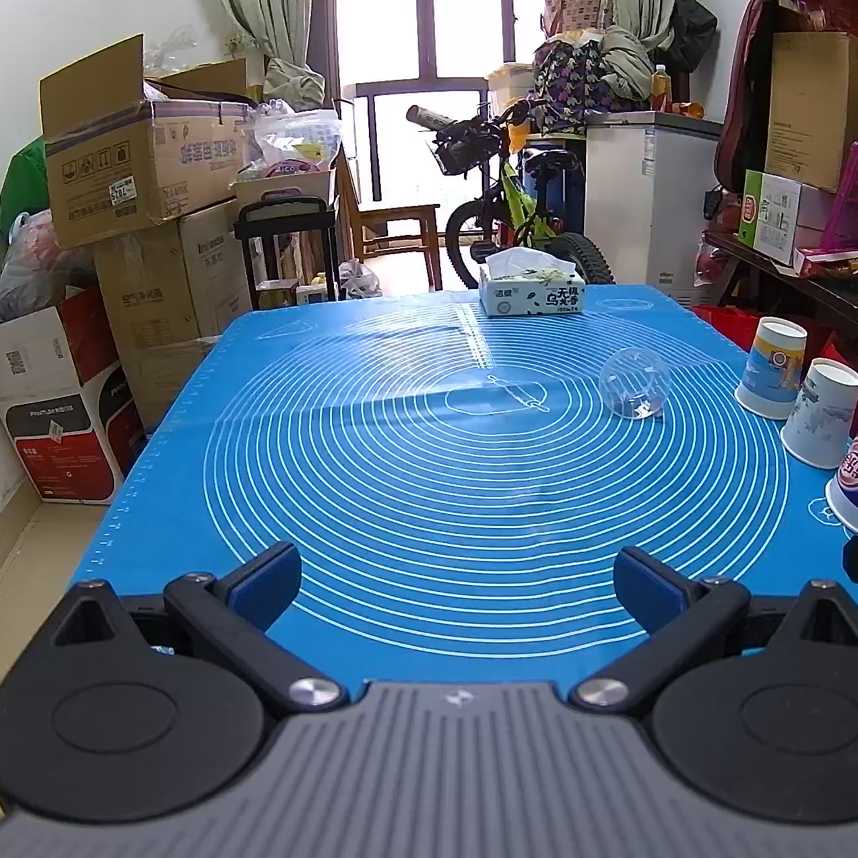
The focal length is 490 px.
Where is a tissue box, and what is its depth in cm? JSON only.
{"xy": [501, 296], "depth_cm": 62.1}
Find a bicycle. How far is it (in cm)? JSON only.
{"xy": [524, 224], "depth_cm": 122.1}
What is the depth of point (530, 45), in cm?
239.2
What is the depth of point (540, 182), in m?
1.090
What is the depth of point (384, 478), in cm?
36.1
